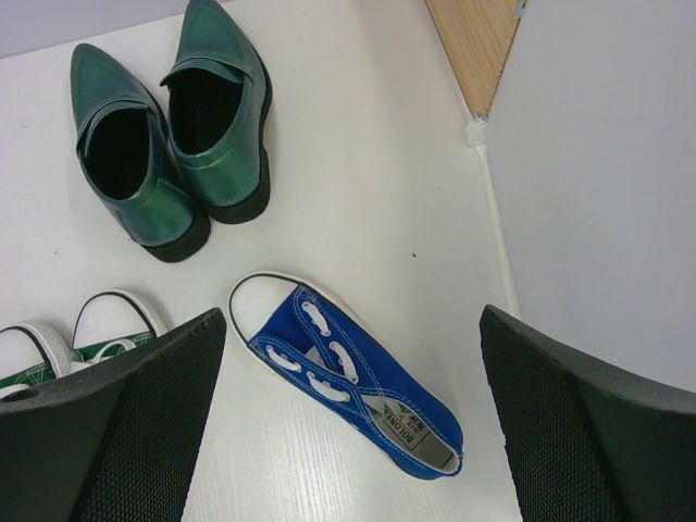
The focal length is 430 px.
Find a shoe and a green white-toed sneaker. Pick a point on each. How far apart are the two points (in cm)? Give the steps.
Shoe: pixel (308, 337), depth ~ 37.5 cm
Green white-toed sneaker: pixel (116, 321), depth ~ 39.4 cm
Difference across the image ~ 18.1 cm
Depth difference = 39.4 - 37.5 = 1.9 cm
Straight-line distance = sqrt(difference across the image**2 + depth difference**2) = sqrt(18.1**2 + 1.9**2) = 18.2 cm
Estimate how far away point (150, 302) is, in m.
0.442
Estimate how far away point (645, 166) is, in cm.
21.6
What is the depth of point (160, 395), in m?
0.101
